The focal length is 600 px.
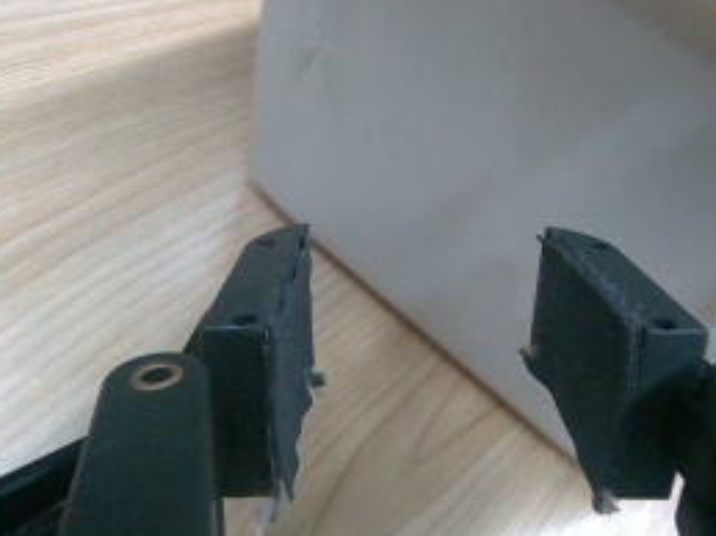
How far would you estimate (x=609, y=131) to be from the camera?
0.10m

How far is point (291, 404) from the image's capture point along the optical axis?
8.8 cm

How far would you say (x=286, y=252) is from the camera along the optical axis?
0.320 feet

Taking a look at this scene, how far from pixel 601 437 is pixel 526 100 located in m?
0.06

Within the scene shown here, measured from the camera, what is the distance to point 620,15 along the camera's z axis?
0.09 metres

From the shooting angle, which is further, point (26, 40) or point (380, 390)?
point (26, 40)

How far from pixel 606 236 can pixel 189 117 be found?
15.5 cm

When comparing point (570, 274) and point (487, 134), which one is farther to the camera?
point (487, 134)

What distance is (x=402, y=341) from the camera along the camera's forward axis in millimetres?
176

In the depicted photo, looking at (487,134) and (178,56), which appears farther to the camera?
(178,56)

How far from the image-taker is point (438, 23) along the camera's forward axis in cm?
11.4

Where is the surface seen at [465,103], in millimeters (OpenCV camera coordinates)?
(22, -33, 120)

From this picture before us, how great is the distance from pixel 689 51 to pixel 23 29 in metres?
0.23

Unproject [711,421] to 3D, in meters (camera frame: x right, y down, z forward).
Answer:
(0.041, 0.018, 0.068)

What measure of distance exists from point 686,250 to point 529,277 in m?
0.04

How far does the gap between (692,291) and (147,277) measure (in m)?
0.14

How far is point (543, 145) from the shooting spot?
0.11 metres

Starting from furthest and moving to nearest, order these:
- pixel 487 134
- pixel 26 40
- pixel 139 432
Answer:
pixel 26 40, pixel 487 134, pixel 139 432

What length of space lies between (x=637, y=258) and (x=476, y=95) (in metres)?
0.04

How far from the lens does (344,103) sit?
144 mm

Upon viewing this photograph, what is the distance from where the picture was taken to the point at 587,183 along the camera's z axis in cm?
11.2

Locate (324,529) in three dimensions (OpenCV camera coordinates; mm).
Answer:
(-8, 61, 140)

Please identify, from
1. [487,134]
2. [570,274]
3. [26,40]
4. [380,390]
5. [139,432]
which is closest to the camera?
[139,432]
